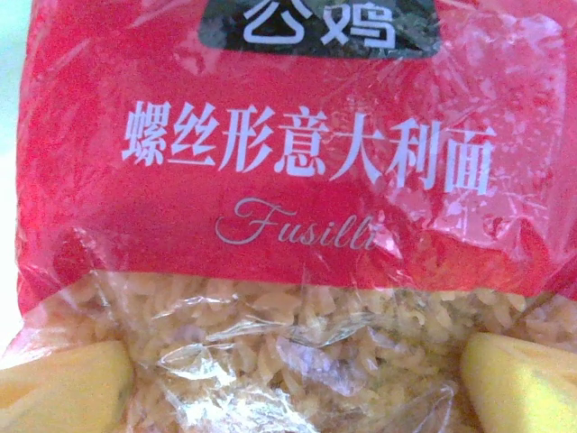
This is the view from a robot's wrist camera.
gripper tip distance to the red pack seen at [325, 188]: 0.048 m
